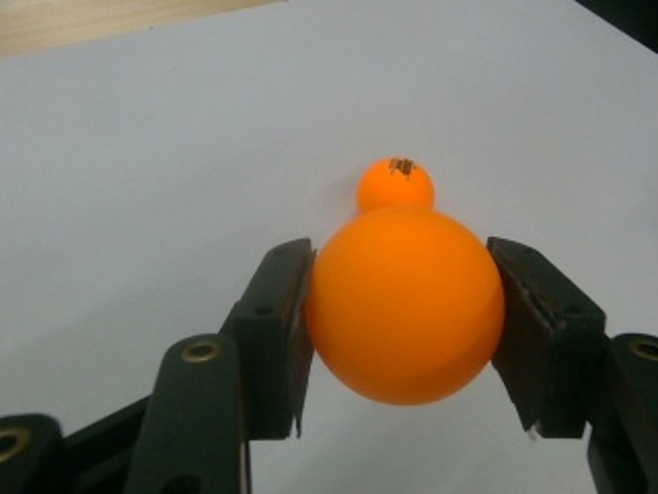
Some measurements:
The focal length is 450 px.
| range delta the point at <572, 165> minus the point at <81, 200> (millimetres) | 71 |
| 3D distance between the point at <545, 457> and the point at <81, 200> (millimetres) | 244 |
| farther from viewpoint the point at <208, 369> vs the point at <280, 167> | point at <280, 167> |
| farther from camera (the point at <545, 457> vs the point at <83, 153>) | point at <83, 153> |
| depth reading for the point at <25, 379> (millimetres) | 175 |
